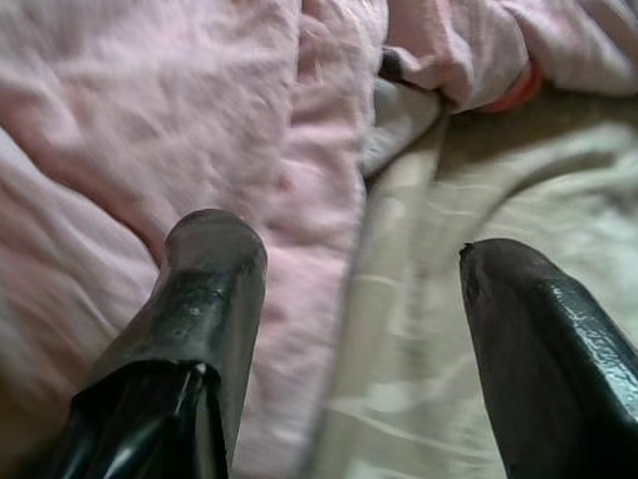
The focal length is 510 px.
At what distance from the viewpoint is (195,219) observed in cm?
11.1

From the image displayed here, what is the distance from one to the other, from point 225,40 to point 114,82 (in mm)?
46

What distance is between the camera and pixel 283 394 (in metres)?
0.162

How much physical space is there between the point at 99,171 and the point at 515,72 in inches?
9.18

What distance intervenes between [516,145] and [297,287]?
201mm

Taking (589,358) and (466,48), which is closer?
(589,358)

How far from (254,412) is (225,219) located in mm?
72

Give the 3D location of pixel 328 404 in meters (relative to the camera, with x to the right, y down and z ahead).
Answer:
(0.003, 0.062, 0.190)

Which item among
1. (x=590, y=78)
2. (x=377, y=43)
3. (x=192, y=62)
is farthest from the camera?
(x=590, y=78)

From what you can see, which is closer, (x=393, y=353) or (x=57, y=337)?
(x=57, y=337)

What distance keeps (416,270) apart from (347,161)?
0.236 feet

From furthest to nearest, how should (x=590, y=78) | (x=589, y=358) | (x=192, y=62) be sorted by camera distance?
(x=590, y=78) → (x=192, y=62) → (x=589, y=358)

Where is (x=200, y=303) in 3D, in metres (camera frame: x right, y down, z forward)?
(-0.016, 0.008, 0.066)

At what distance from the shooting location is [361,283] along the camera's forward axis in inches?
8.57

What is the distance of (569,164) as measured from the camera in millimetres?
320

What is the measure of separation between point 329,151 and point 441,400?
117 mm

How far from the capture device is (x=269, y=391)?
0.517ft

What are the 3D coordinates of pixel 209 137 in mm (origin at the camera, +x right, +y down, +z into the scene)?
(-33, -31, 151)

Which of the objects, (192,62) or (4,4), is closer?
(4,4)

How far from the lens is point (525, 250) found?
0.302 ft

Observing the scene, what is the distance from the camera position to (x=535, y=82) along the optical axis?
298mm

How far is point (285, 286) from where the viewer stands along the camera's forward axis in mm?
171

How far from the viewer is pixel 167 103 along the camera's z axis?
0.473ft
